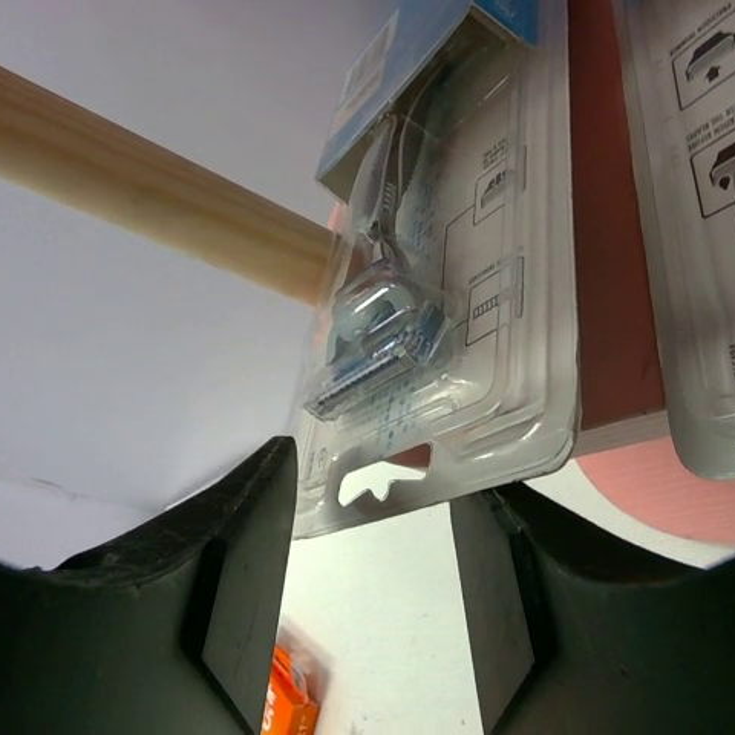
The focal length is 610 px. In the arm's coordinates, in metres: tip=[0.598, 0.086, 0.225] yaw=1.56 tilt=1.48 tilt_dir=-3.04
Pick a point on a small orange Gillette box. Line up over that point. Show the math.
Small orange Gillette box: at (290, 708)
Going straight down, the gripper lands at: (361, 441)
Offset right in the picture ~ -0.351 m
Offset up in the picture ~ -0.042 m
Picture right, in the arm's axes = (cos(yaw), sin(yaw)) = (cos(1.56), sin(1.56)) = (0.011, 1.000)
Picture up, in the arm's axes = (-sin(yaw), cos(yaw)) = (-1.000, 0.011)
Move = offset right * picture right + offset up * picture up = -0.351 * (0.011, 1.000) + (-0.042) * (-1.000, 0.011) = (0.038, -0.351) m
Target = tip + move = (0.598, 0.086) + (0.038, -0.351) = (0.636, -0.265) m
Distance to move = sqrt(0.038**2 + (-0.351)**2) = 0.353 m
Lined up before the move (within 0.02 m)? 0.353 >= 0.02, so no
